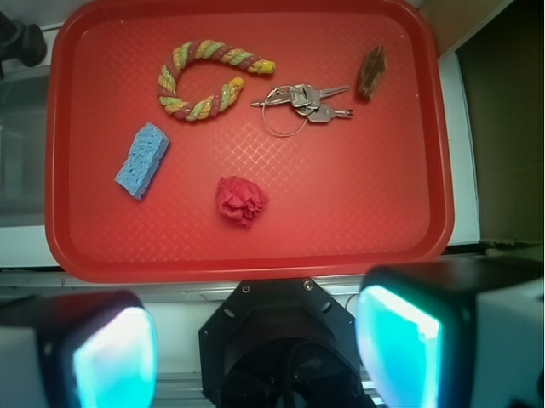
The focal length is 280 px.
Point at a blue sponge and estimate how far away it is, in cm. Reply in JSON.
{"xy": [141, 159], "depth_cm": 27.2}
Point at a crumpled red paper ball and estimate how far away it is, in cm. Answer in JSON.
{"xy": [242, 200], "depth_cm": 25.0}
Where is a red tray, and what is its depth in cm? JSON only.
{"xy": [426, 170], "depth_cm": 29.9}
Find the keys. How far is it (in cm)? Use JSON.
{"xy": [302, 100], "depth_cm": 28.9}
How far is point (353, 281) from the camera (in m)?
0.29
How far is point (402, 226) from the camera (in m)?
0.29
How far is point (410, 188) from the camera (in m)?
0.30
